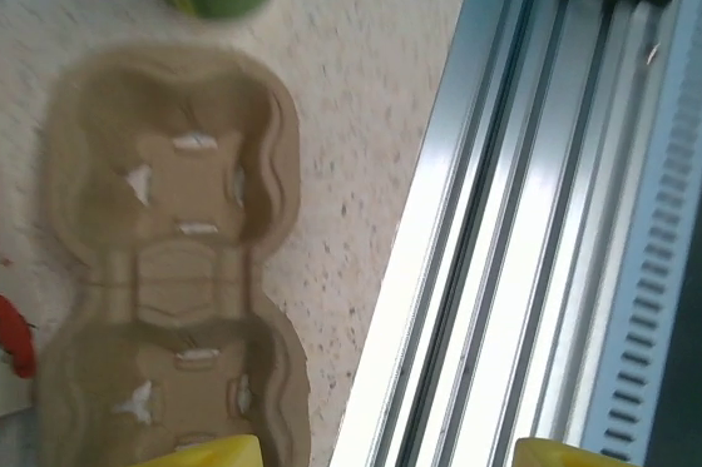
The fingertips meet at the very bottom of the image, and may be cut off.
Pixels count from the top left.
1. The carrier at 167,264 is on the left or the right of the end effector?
Left
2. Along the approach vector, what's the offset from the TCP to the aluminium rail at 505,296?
172 mm
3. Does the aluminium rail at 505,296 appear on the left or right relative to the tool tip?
Right
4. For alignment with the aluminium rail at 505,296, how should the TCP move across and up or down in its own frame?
66 mm to the right; 57 mm down
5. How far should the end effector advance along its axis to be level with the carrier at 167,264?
117 mm
